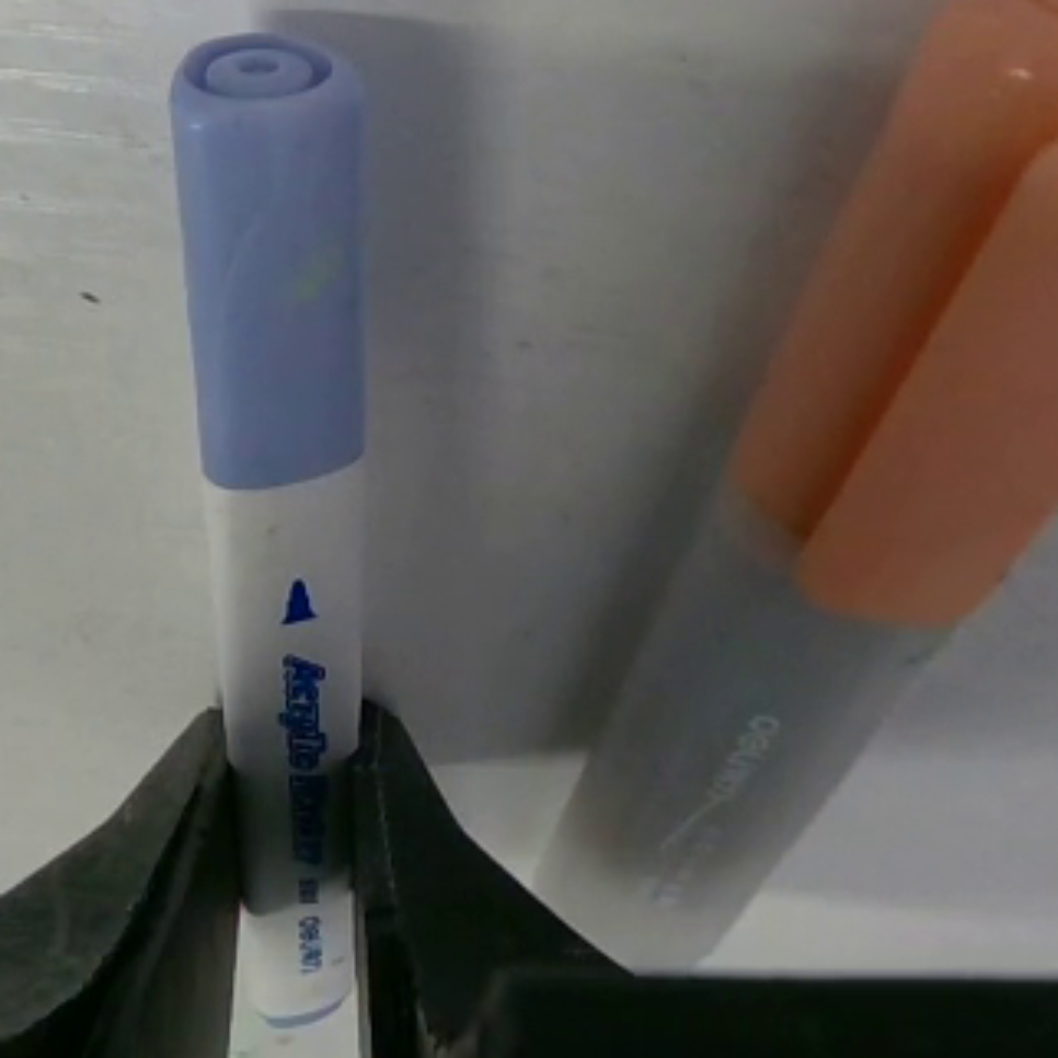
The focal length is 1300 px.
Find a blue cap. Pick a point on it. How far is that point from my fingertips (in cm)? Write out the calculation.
Where the fingertips would meet: at (297, 742), depth ≈ 14.9 cm
Blue cap: at (264, 103), depth ≈ 7.9 cm
Forward = object depth - fingertip depth = 7.9 - 14.9 = -7.0 cm
Right of the fingertips ≈ 0.0 cm
Down from the fingertips ≈ -4.8 cm
Straight-line distance = √(forward² + right² + down²) = √((-7.0)² + 0.0² + (-4.8)²) = 8.5 cm
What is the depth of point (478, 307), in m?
0.101
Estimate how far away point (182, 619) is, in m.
0.136
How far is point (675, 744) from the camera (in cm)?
12.3
